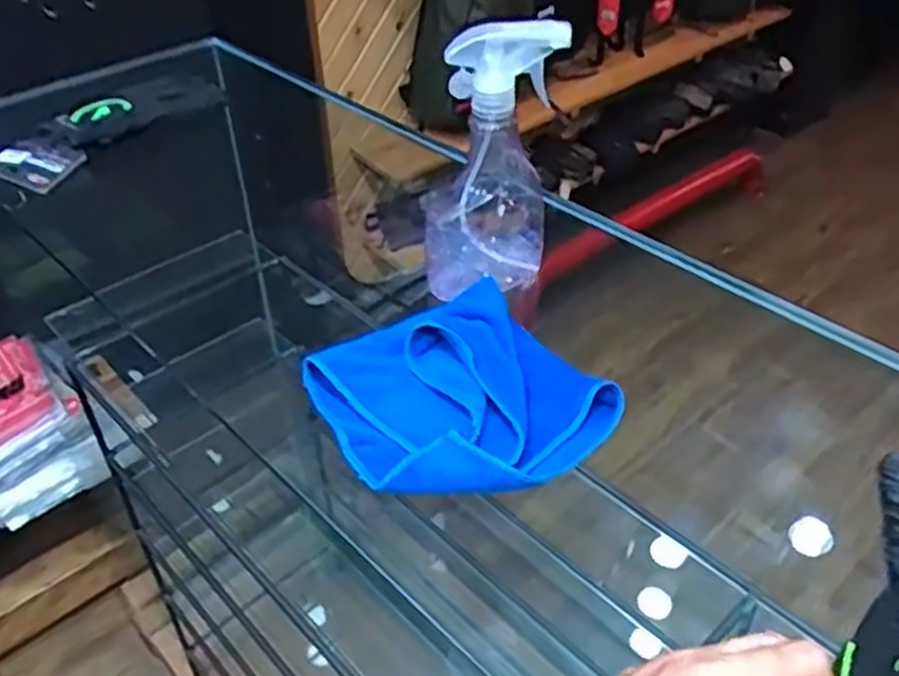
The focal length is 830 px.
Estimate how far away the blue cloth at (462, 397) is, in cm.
57.7
